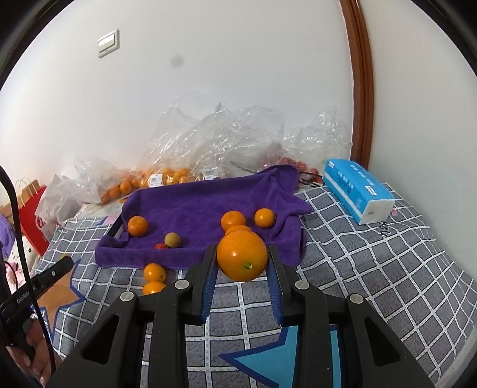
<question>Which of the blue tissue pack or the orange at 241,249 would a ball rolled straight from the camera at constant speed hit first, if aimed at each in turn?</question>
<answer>The orange.</answer>
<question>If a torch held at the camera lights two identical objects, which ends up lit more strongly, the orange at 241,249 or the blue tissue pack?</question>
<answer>The orange.</answer>
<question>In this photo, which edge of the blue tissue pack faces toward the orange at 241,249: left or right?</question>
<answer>Left.</answer>
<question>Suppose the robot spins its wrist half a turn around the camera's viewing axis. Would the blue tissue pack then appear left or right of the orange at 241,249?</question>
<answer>Left.</answer>
